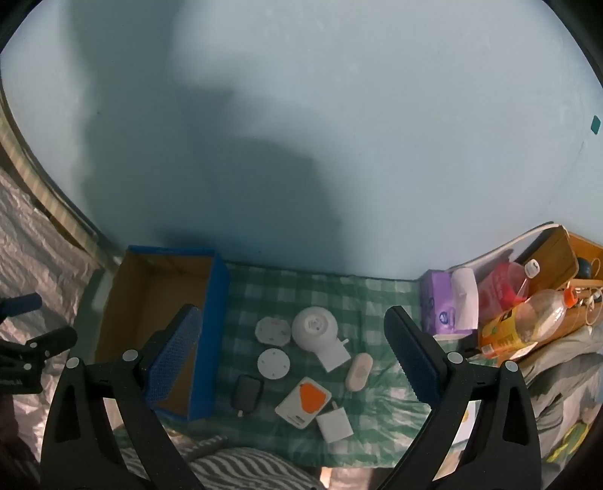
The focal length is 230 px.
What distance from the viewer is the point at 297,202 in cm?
33.4

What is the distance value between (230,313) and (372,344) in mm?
293

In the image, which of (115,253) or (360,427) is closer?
(360,427)

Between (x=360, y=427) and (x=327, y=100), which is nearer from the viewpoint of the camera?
(x=327, y=100)

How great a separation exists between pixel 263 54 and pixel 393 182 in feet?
0.70

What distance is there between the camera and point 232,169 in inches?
11.73

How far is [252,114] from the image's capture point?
0.737ft

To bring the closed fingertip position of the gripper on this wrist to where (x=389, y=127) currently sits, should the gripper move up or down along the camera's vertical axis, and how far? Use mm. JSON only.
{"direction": "up", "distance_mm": 160}

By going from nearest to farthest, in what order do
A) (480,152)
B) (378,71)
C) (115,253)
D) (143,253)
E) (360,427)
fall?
(378,71), (480,152), (360,427), (143,253), (115,253)

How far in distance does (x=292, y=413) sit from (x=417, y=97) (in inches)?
18.57

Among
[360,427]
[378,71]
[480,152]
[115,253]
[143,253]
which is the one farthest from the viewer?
[115,253]

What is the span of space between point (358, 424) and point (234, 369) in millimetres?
257

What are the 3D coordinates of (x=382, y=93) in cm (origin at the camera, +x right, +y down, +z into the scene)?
(9.0, -14.7, 18.0)

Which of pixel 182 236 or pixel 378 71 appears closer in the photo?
pixel 378 71

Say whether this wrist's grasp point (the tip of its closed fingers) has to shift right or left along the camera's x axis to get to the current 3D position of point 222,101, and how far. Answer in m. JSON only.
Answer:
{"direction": "left", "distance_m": 0.076}

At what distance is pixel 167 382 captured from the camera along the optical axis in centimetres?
6.6

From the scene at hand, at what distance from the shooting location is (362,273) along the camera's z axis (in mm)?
476

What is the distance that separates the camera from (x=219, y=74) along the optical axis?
18.5 cm

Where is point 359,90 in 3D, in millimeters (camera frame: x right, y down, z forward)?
(67, -150, 183)

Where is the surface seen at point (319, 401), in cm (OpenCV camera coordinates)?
(4.7, 26.9, 32.9)

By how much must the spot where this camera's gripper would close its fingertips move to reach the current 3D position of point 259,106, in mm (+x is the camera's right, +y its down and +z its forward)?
(-36, -184, 87)

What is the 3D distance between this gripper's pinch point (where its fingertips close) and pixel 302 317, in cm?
25.5

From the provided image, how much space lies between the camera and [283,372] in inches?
14.21

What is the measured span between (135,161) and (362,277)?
0.49 meters

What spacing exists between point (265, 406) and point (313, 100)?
470 millimetres

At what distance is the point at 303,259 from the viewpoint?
18.28 inches

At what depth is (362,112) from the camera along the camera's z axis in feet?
0.67
